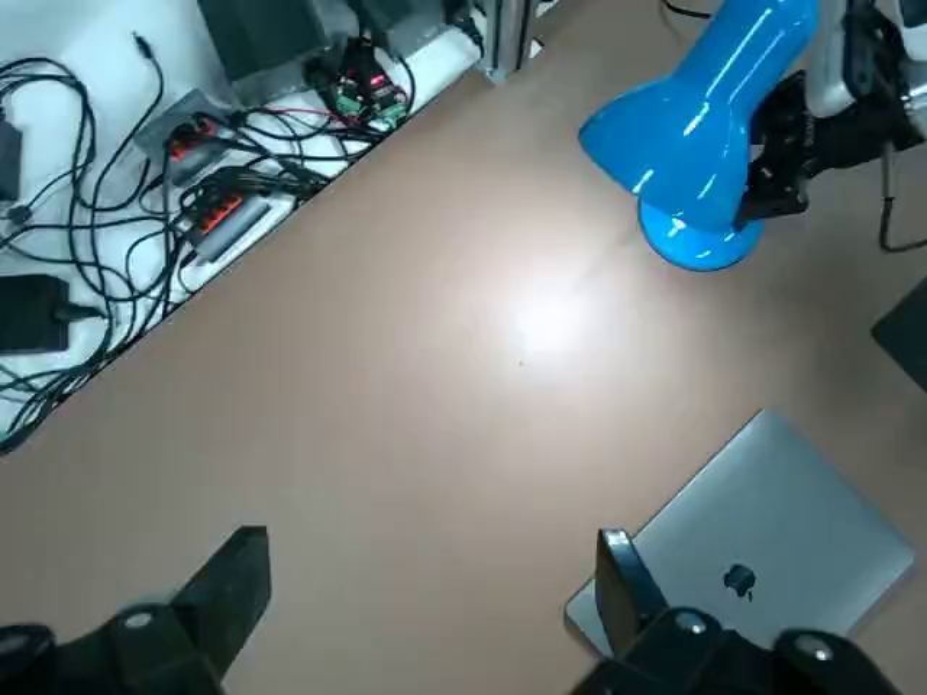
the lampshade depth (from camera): 31.3 cm.
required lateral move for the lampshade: Right.
